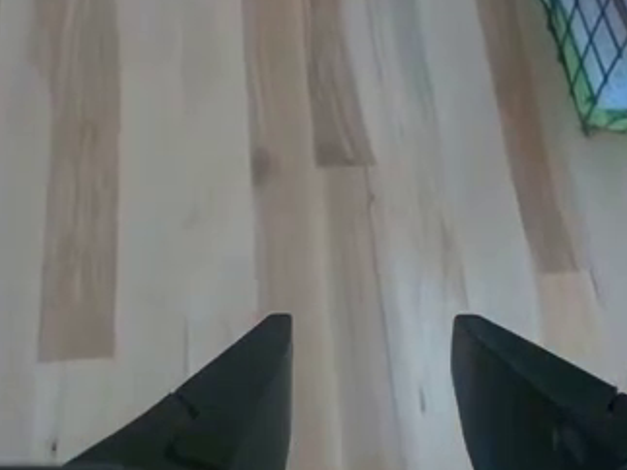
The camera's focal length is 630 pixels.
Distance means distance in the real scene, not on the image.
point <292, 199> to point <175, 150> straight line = 86mm.
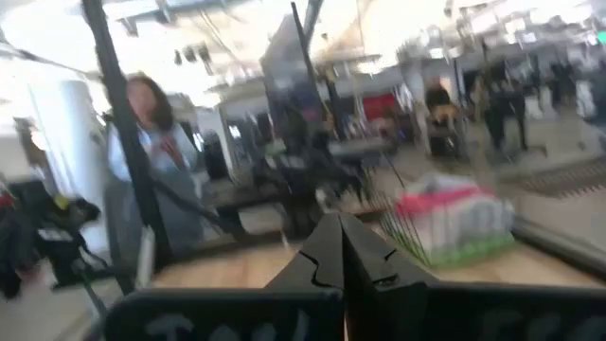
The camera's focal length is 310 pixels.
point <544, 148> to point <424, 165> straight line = 1714mm.
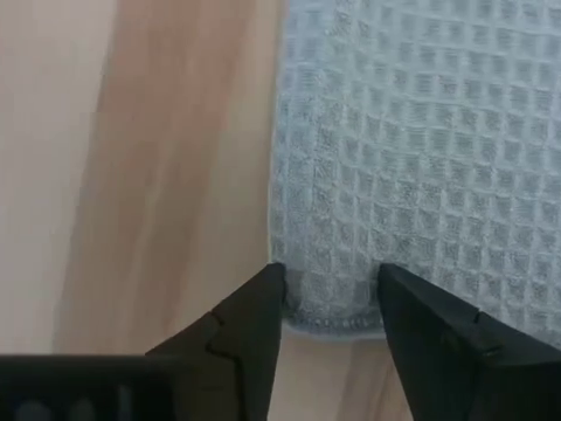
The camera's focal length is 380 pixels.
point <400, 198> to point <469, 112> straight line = 32mm.
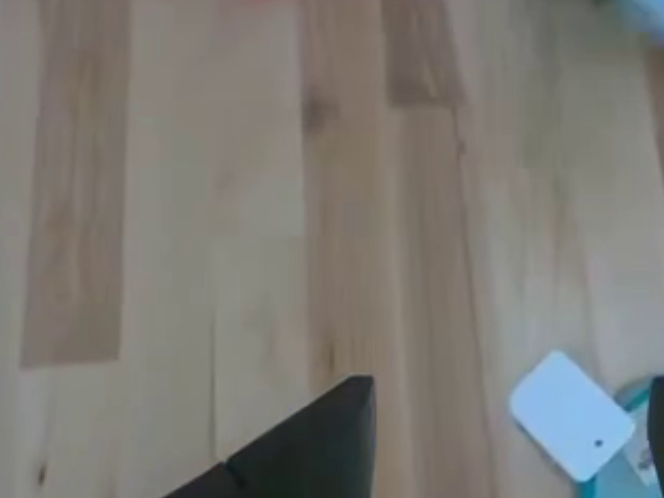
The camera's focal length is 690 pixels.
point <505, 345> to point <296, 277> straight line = 103mm.
